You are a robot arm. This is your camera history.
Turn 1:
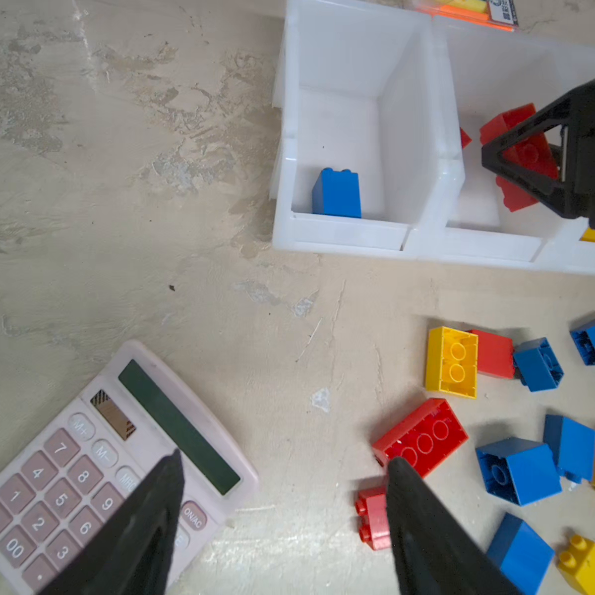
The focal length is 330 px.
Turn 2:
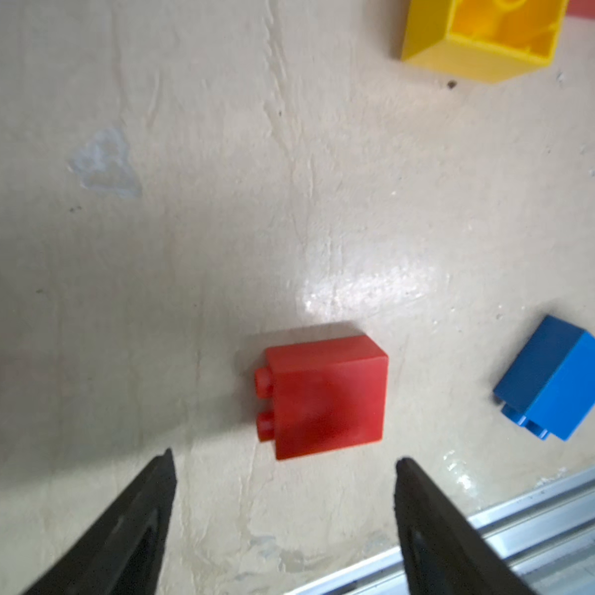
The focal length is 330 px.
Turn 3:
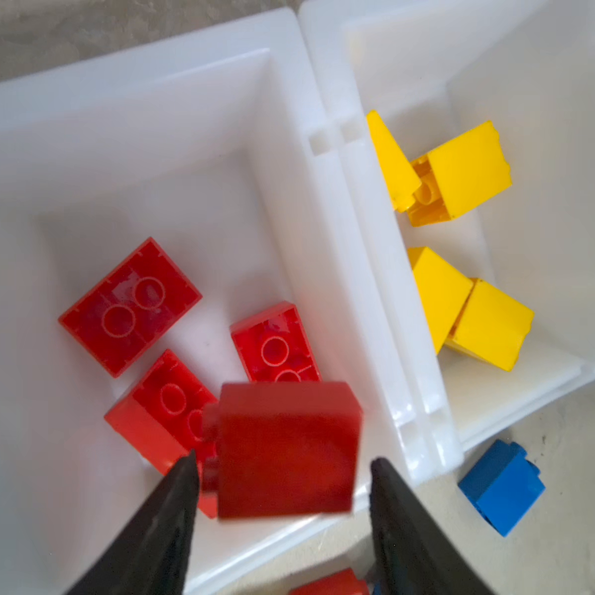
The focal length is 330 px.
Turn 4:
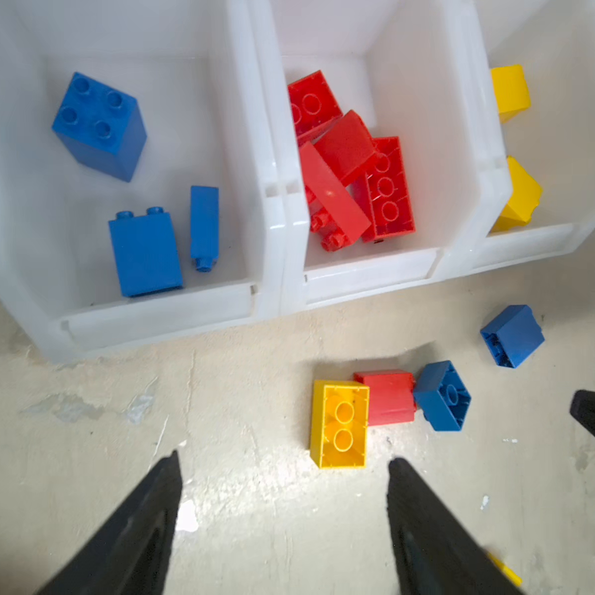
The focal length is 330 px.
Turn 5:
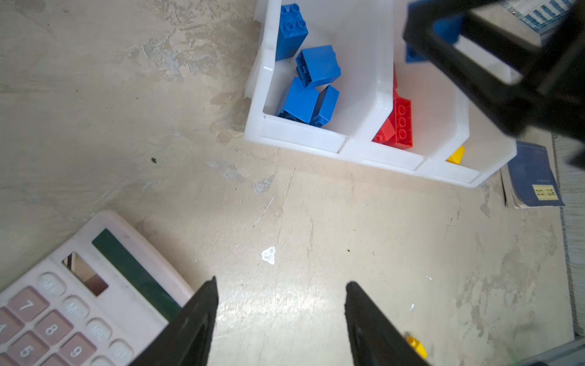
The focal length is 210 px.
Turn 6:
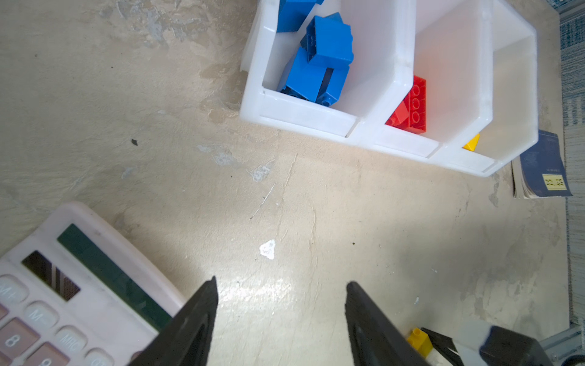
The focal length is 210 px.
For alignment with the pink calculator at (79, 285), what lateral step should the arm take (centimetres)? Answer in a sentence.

The arm's lateral step to align the jaws with the pink calculator at (79, 285) is 12 centimeters to the left.

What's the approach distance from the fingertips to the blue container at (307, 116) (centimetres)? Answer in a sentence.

The fingertips would draw level with the blue container at (307, 116) after a forward move of 12 centimeters.

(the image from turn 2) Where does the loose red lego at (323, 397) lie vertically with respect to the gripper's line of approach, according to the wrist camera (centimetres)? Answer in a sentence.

Looking through the wrist camera, the vertical separation between the gripper's forward line and the loose red lego at (323, 397) is 1 centimeter up.

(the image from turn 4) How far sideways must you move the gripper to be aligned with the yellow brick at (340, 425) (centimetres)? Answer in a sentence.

The lateral shift required before the jaws line up with the yellow brick at (340, 425) is 4 centimeters to the right.

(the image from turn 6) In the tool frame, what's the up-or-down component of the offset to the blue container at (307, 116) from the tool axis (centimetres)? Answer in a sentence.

In the wrist view, the vertical jog that puts the tool tip in line with the blue container at (307, 116) is 5 centimeters up.

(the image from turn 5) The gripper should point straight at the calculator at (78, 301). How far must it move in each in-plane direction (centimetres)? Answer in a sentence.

The in-plane displacement between the gripper axis and the calculator at (78, 301) amounts to 14 centimeters to the left and 5 centimeters down.

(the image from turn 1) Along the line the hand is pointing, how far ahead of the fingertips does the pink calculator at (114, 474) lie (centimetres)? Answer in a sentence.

The gripper's remaining advance to be level with the pink calculator at (114, 474) is 8 centimeters.

